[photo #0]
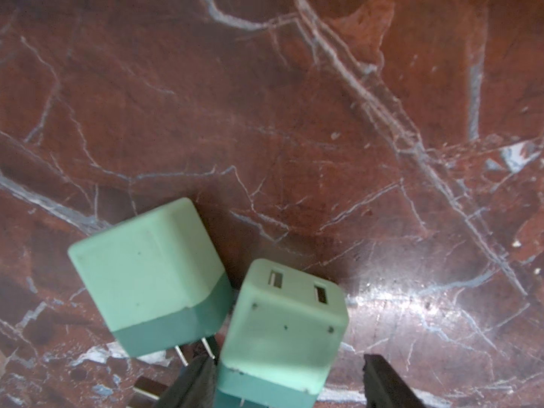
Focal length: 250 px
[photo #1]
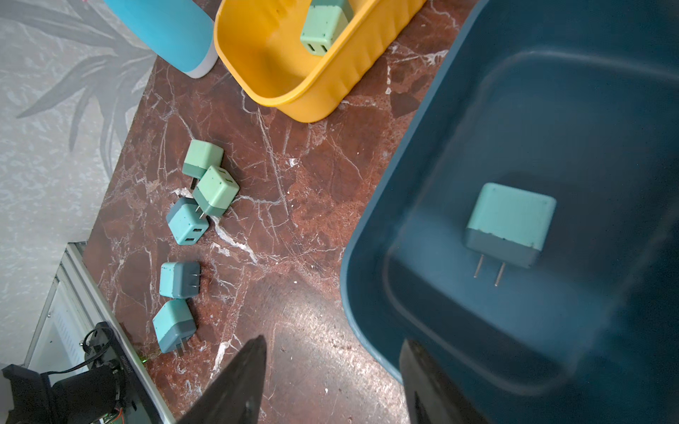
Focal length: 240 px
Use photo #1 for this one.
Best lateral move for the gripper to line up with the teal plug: right.
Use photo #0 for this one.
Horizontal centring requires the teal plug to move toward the right.
